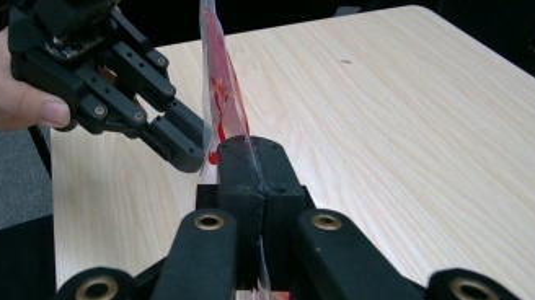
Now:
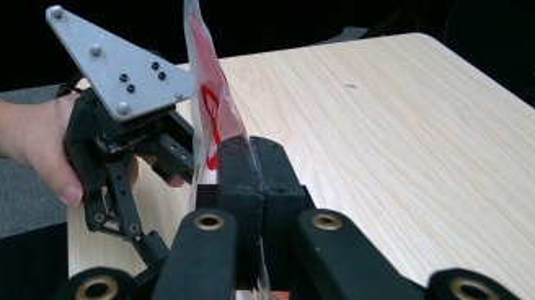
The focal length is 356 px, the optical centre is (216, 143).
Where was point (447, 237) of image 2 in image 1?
[450, 212]
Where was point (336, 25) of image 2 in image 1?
[329, 4]
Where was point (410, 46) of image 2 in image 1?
[406, 19]
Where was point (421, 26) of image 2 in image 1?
[415, 1]
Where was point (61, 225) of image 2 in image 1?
[50, 217]
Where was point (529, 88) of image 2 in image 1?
[524, 62]
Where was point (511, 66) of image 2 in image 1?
[506, 39]
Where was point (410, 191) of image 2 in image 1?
[410, 167]
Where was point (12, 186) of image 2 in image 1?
[4, 180]
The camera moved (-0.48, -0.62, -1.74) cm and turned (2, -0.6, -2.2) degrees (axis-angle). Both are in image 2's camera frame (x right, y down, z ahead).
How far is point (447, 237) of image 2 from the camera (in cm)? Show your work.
Match in image 1: (450, 212)
Lens distortion: small
Without the rotation = (450, 212) rotated by (-2, 0.6, 2.2) degrees = (454, 235)
Disparity in x = 454 - 447 = 7 px, too small to triangulate
Estimated depth ~ 33.3 cm
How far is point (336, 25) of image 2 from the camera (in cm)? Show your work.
Match in image 1: (329, 4)
Lens distortion: small
Without the rotation = (329, 4) rotated by (-2, 0.6, 2.2) degrees = (337, 22)
Disparity in y = 22 - 25 = -3 px, too small to triangulate
Estimated depth ~ 145.5 cm
